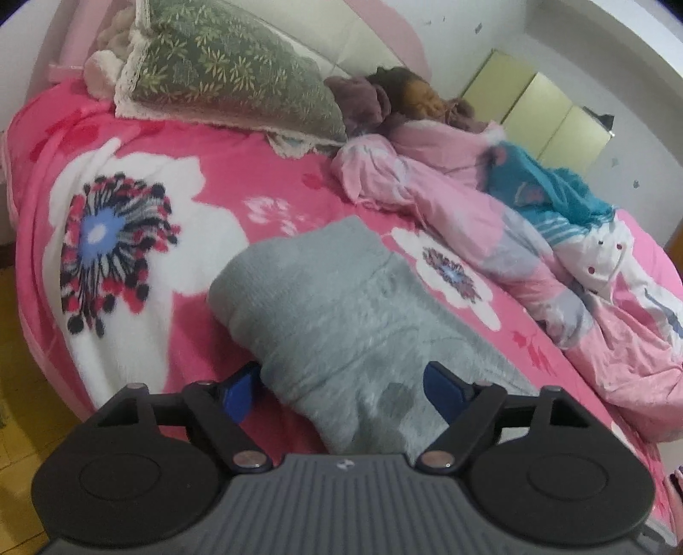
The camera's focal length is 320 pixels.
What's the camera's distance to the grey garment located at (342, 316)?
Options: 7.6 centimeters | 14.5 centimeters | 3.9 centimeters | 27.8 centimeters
14.5 centimeters
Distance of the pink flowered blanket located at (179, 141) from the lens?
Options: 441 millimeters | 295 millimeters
295 millimeters
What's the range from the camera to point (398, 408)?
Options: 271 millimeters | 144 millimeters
144 millimeters
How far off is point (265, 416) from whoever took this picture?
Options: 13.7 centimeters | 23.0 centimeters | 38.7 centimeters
13.7 centimeters
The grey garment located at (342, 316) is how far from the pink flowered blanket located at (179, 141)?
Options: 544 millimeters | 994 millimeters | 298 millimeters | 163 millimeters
298 millimeters
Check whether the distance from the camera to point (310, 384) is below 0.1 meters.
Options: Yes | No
No
